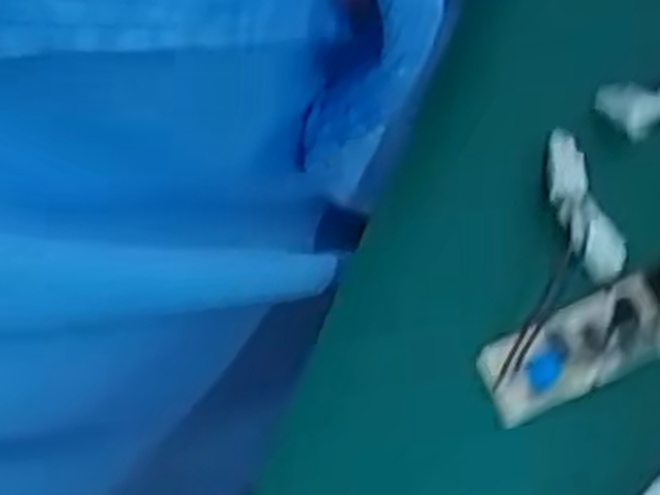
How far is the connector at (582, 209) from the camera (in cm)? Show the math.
Endpoints: (547, 140), (613, 280)
Real size ≈ 4.9 cm
Size in the image = √((613 - 547)² + (280 - 140)²) = 155 px
Focal length ≈ 1100 px
Depth = focal length · real size / size in the image = 1100 · 4.9 / 155 = 34.8 cm
